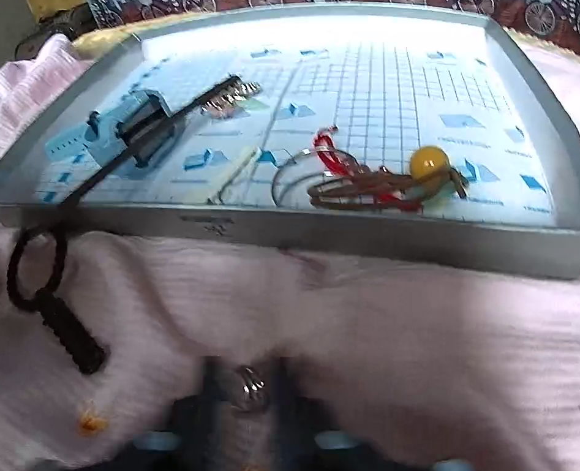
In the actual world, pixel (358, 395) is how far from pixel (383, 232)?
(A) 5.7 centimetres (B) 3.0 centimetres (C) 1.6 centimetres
A
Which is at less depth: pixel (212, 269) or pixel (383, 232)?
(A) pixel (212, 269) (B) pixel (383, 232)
B
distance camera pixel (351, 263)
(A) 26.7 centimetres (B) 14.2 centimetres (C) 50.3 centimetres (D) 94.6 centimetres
B
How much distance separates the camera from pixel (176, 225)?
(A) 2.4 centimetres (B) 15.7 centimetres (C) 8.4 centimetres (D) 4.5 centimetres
B
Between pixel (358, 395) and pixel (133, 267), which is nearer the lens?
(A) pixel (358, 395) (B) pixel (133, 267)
A
